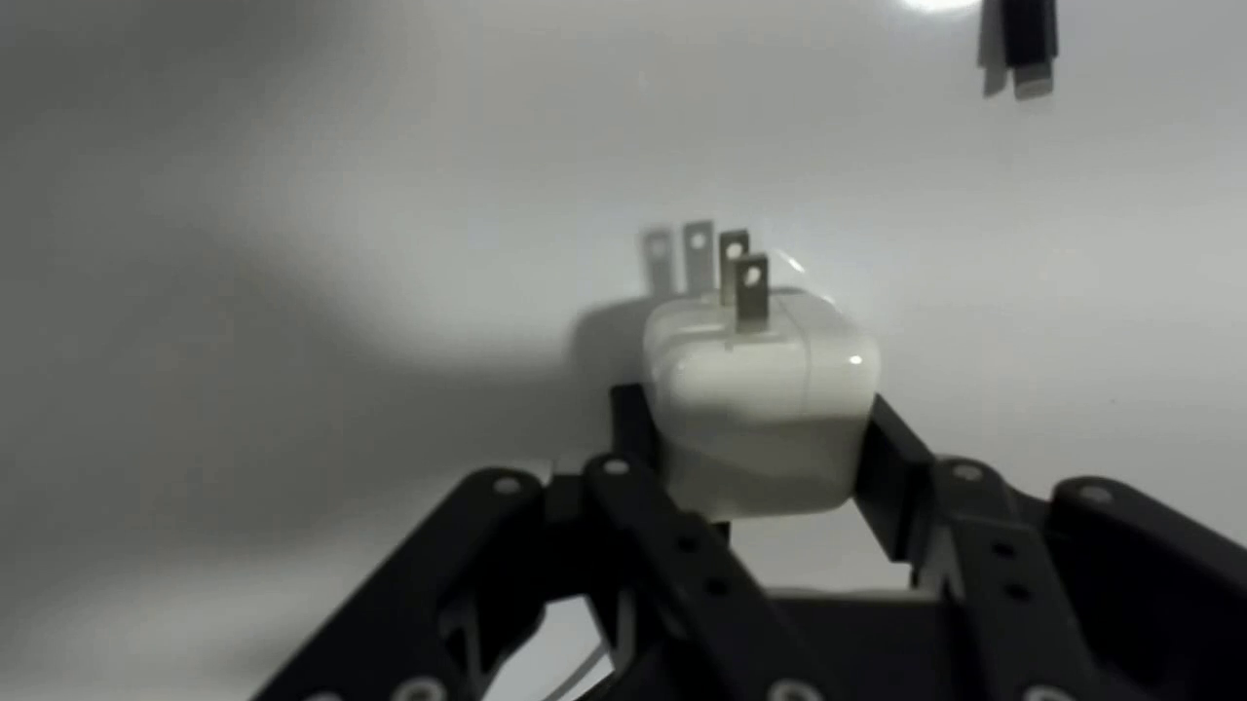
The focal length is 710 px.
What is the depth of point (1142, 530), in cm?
10.8
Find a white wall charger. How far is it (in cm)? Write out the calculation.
Location: (760, 358)
Endpoints: (751, 254), (776, 514)
Size in the image = sqrt((776 - 751)^2 + (514 - 254)^2) = 261 px
Real size: about 5.6 cm
Depth = focal length * real size / size in the image = 710 * 5.6 / 261 = 15.2 cm
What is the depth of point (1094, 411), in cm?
20.5
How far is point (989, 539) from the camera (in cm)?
9.9
